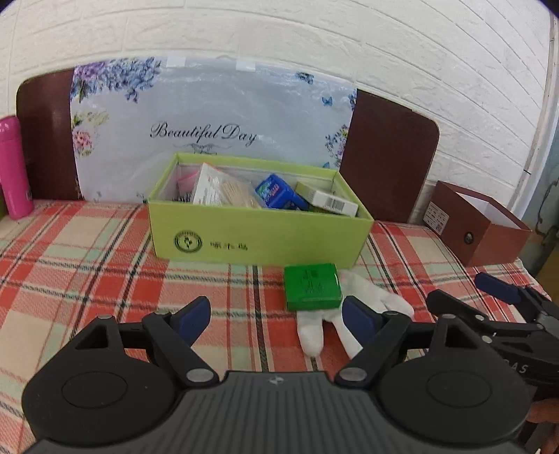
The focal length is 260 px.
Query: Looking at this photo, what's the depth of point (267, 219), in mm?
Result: 294 mm
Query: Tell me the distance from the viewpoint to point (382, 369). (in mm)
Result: 63 mm
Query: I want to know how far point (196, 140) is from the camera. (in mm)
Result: 380 mm
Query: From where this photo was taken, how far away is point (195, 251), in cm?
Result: 31.2 cm
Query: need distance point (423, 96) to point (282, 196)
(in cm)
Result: 36.8 cm
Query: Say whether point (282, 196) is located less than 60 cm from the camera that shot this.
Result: Yes
